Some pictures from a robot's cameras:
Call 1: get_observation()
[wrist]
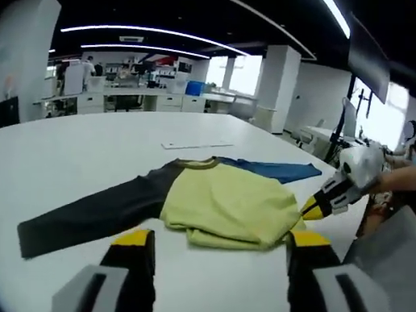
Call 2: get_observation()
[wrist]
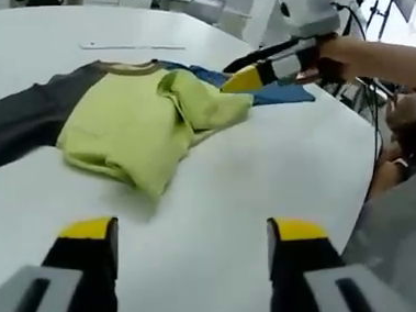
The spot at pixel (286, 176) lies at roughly 0.304 m from the camera.
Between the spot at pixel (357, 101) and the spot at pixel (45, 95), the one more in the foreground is the spot at pixel (45, 95).
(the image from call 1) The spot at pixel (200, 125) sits 0.914 m from the camera.
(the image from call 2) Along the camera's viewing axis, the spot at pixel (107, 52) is 0.435 m out.
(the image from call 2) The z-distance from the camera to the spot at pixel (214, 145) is 0.305 m.
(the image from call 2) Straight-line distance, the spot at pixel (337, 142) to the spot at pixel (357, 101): 1.910 m.
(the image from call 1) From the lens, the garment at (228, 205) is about 0.333 m away.
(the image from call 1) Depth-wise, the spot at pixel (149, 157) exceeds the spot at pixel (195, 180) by 0.081 m.
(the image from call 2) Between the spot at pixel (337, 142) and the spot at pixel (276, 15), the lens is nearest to the spot at pixel (337, 142).
